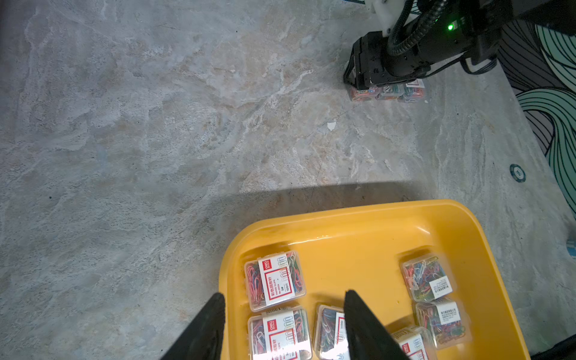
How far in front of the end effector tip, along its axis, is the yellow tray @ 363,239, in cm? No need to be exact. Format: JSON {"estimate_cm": 17}
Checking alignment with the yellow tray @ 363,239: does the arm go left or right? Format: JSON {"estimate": "right"}
